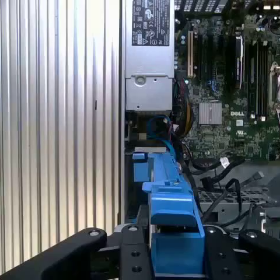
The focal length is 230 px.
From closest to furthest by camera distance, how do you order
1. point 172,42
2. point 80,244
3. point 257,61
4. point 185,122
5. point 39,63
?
point 80,244 < point 172,42 < point 185,122 < point 257,61 < point 39,63

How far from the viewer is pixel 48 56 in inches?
19.31

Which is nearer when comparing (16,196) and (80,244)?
(80,244)

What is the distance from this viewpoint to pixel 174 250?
99 mm

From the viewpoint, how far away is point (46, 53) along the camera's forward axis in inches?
19.31

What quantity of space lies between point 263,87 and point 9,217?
590mm

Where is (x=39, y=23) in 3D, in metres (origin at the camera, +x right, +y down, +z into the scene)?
(-0.210, -0.245, 0.490)

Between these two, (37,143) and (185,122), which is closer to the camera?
(185,122)

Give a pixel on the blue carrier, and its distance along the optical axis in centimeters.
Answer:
[171, 216], 10.2 centimeters

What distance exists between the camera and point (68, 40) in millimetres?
489

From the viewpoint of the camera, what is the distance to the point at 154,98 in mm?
310

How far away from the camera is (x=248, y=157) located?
1.470 ft

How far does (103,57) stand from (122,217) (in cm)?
33.1

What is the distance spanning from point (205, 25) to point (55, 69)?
1.041 ft

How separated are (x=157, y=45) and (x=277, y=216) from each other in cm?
32.8

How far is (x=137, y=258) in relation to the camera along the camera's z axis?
3.41 inches

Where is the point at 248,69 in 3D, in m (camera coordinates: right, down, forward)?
(0.207, -0.134, 0.431)

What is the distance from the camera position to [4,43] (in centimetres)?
49.5
